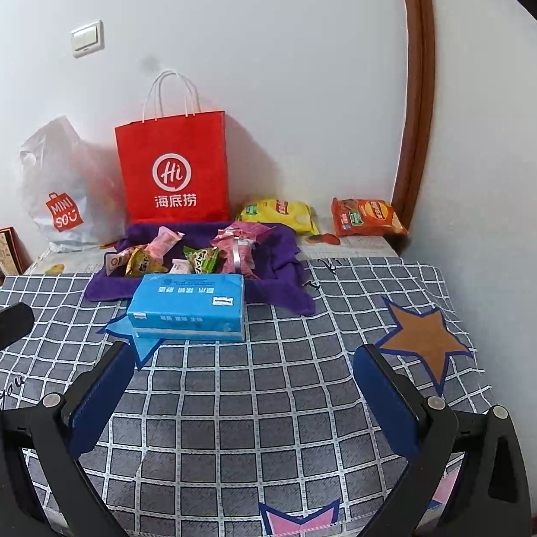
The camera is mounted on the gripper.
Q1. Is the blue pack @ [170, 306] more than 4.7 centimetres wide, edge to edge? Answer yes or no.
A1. Yes

